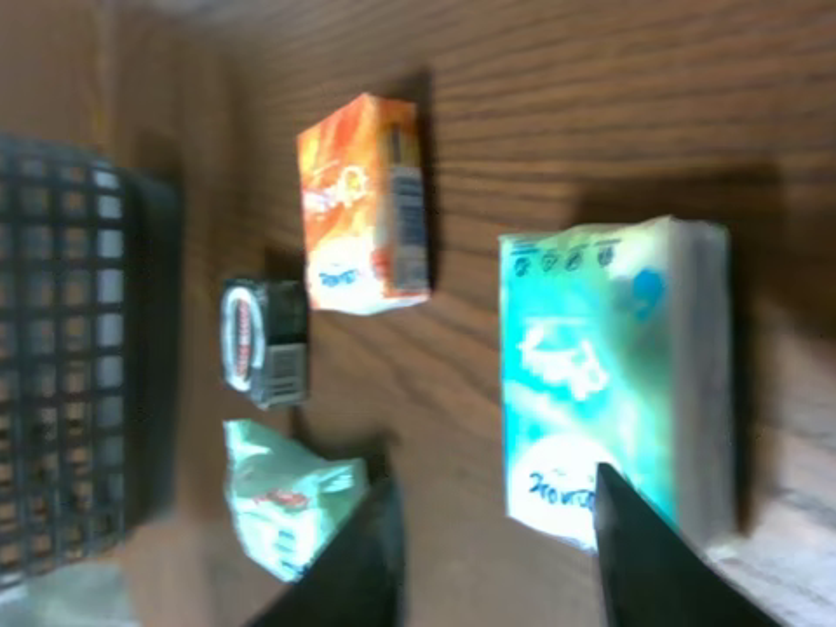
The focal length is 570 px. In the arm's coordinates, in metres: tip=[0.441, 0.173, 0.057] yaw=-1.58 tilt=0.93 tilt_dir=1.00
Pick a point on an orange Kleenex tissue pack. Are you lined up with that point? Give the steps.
Orange Kleenex tissue pack: at (357, 150)
Going straight down, the gripper lands at: (684, 457)
Gap right in the picture ≈ -0.105 m
Gap up in the picture ≈ 0.092 m
Picture right, in the arm's axes = (cos(yaw), sin(yaw)) = (cos(-1.58), sin(-1.58)) = (-0.009, -1.000)
Picture up, in the arm's axes = (-sin(yaw), cos(yaw)) = (1.000, -0.009)
Move = gap right × picture right + gap up × picture up = -0.105 × (-0.009, -1.000) + 0.092 × (1.000, -0.009) = (0.093, 0.104) m
New position = tip + move = (0.441, 0.173) + (0.093, 0.104) = (0.534, 0.277) m
Length of the move = √(0.093² + 0.104²) = 0.140 m
Lined up (within 0.02 m)? 0.140 ≥ 0.02, so no
